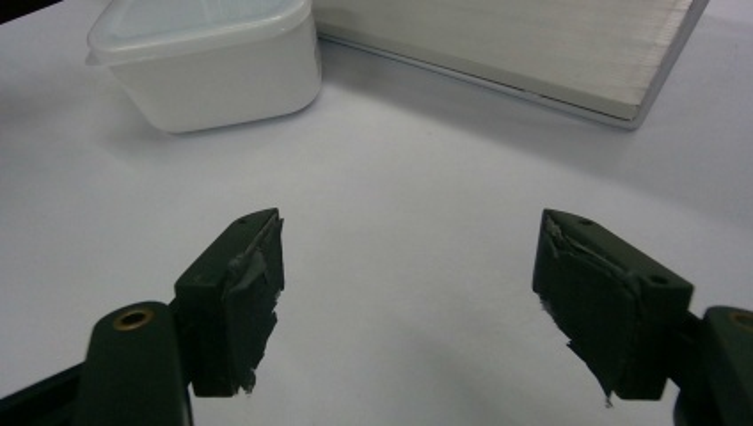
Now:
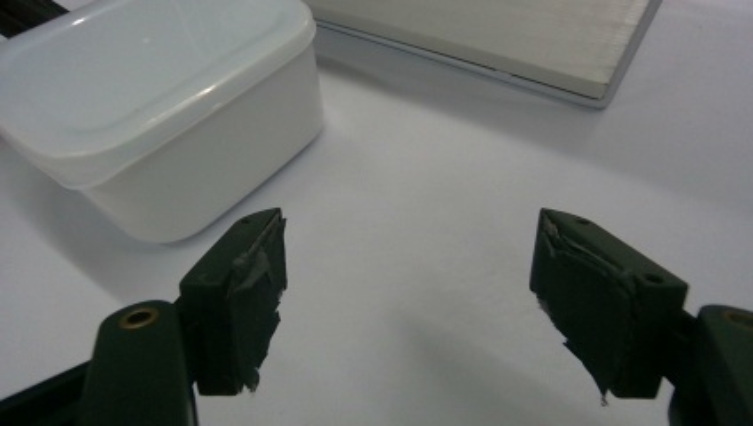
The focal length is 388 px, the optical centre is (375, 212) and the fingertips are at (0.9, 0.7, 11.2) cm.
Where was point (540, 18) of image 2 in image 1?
[570, 40]
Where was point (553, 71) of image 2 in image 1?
[583, 93]
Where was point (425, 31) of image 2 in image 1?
[451, 51]
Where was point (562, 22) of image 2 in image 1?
[592, 43]
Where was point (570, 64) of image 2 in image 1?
[601, 86]
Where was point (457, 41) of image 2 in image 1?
[484, 62]
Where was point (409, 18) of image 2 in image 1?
[434, 39]
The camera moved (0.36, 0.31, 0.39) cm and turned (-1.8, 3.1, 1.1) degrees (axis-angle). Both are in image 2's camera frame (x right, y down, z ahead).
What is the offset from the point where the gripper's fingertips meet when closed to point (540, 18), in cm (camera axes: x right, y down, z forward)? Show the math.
Match in image 1: (570, 40)
Lens distortion: small
With the camera's turn undone = (570, 40) rotated by (1.8, -3.1, -1.1) degrees = (544, 26)
Shift in y = 26 - 18 = 8 px, too small to triangulate
Depth ≈ 24.6 cm
Right of the camera ≈ 10.6 cm
Down from the camera ≈ -12.5 cm
From the fingertips = (right, down, depth) - fingertips = (10.6, -12.5, 24.6) - (0.9, 0.7, 11.2) = (9.7, -13.2, 13.4) cm
Is that point where the fingertips would close? no
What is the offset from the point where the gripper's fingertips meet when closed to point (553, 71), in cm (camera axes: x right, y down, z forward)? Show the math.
Match in image 1: (583, 93)
Lens distortion: small
With the camera's turn undone = (583, 93) rotated by (1.8, -3.1, -1.1) degrees = (556, 79)
Shift in y = 79 - 71 = 8 px, too small to triangulate
Depth ≈ 21.2 cm
Right of the camera = (x - centre x) * depth / focal length = (553 - 375) * 21.2 / 388 = 9.7 cm
Down from the camera = (y - centre y) * depth / focal length = (71 - 212) * 21.2 / 388 = -7.7 cm
From the fingertips = (right, down, depth) - fingertips = (9.7, -7.7, 21.2) - (0.9, 0.7, 11.2) = (8.8, -8.4, 10.0) cm
Is that point where the fingertips would close? no
